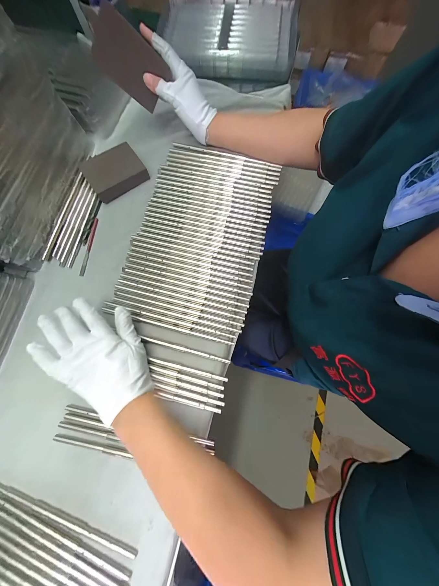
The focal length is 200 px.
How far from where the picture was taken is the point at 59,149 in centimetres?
33.4

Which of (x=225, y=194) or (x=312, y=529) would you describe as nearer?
(x=312, y=529)

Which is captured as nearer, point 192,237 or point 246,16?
point 192,237

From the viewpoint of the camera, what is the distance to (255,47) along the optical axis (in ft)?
1.847

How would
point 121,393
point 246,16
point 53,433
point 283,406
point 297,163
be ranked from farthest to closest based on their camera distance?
point 283,406, point 246,16, point 297,163, point 53,433, point 121,393

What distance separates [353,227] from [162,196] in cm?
30.3

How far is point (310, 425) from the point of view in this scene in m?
0.928

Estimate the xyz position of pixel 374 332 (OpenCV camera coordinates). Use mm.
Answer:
(136, 35, 172)

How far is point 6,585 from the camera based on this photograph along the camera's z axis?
0.232 meters

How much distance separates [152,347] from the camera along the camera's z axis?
11.71 inches

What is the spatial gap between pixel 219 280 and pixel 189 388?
0.166 meters

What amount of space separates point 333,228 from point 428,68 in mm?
137

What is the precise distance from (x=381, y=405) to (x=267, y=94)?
0.529 m

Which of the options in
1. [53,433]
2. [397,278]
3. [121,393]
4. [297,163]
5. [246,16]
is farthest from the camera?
[246,16]

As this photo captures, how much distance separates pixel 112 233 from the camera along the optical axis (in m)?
0.351

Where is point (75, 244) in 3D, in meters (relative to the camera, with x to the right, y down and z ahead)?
(-0.251, -0.084, 0.341)

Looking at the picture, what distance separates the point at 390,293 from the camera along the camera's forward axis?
0.163m

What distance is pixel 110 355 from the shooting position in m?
0.242

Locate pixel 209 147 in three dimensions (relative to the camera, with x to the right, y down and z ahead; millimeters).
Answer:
(-19, -272, 367)

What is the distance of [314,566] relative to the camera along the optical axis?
5.66 inches

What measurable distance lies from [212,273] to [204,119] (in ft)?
0.841

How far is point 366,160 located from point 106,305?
1.258 ft

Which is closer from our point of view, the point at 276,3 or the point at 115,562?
the point at 115,562
